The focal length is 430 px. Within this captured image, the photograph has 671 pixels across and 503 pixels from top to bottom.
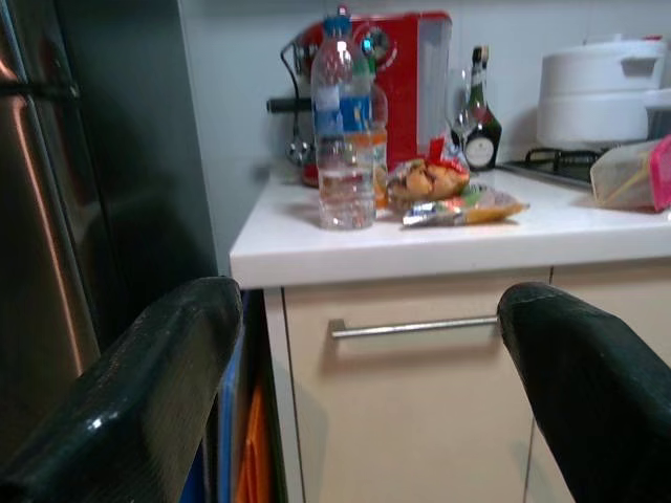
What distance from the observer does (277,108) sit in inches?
30.66

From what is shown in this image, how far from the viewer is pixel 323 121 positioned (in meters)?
0.427

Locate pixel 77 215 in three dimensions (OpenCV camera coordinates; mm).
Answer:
(-237, -33, 383)

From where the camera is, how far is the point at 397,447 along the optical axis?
50.3 cm

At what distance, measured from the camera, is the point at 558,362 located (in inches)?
3.03

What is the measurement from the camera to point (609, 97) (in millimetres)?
714

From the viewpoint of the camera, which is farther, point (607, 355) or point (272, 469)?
point (272, 469)

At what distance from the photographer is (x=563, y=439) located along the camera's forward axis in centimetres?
7.6

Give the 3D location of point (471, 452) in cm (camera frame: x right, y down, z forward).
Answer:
(16.0, 24.3, 51.4)

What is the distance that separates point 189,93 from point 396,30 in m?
0.421

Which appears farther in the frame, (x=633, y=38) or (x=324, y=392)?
(x=633, y=38)

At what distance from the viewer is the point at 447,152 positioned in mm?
467

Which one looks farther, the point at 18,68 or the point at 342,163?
the point at 342,163

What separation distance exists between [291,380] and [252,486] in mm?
114

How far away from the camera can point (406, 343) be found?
1.493ft

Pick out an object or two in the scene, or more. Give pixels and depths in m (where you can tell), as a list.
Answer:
- red appliance (404,84): 0.708 m
- dark bottle (481,125): 0.842 m
- clear water bottle (342,135)

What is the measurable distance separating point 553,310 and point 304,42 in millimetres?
719

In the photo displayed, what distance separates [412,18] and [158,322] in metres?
0.725
